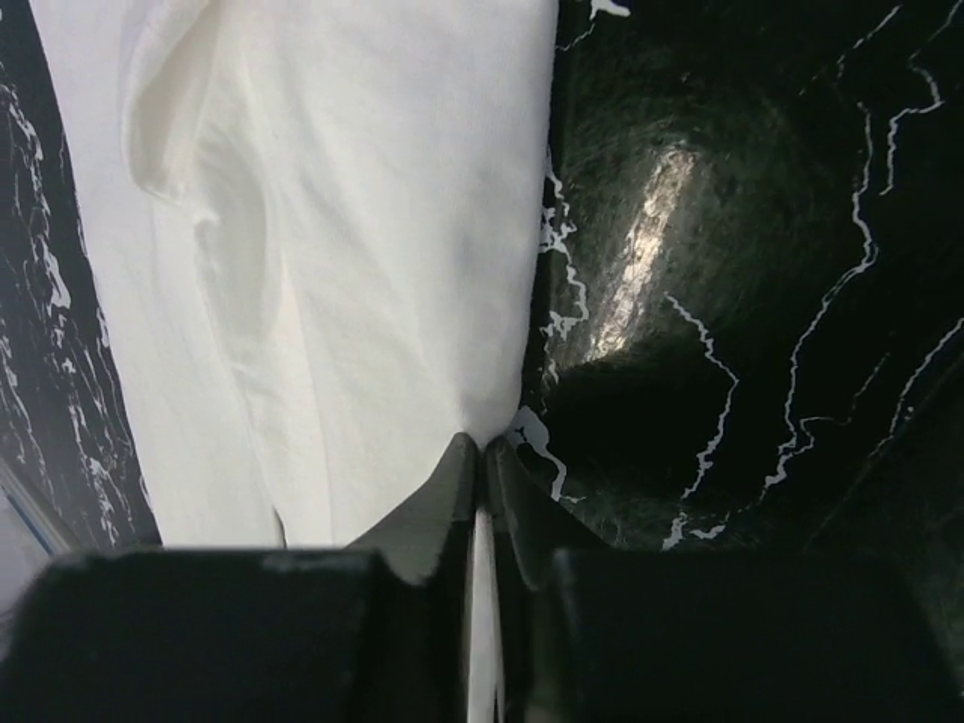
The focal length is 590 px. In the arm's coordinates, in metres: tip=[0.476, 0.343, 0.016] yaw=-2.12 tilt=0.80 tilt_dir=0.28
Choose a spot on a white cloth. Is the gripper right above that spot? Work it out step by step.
White cloth: pixel (317, 282)
Where the gripper would land: (481, 444)
Error right in the picture ≈ -0.058 m
Error up in the picture ≈ 0.035 m
Picture right, in the arm's axes = (cos(yaw), sin(yaw)) = (cos(-2.12), sin(-2.12)) = (-0.522, -0.853)
Picture up, in the arm's axes = (-sin(yaw), cos(yaw)) = (0.853, -0.522)
Move = error right × picture right + error up × picture up = -0.058 × (-0.522, -0.853) + 0.035 × (0.853, -0.522) = (0.060, 0.031) m
Target = tip + move = (0.476, 0.343) + (0.060, 0.031) = (0.536, 0.374) m
Distance to move = √(0.060² + 0.031²) = 0.068 m
Lined up (within 0.02 m)? 0.068 ≥ 0.02, so no
